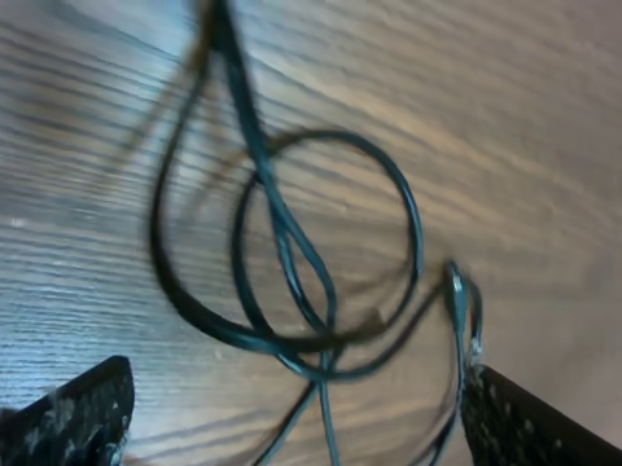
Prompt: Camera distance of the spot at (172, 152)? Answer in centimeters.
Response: About 16.1cm

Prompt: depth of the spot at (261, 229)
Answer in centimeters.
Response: About 18.6cm

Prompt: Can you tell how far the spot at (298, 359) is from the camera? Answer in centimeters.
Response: About 21.5cm

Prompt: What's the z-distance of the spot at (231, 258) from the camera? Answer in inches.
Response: About 7.2in

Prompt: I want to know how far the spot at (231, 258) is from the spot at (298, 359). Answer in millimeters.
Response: About 68mm

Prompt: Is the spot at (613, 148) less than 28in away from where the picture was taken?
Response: Yes

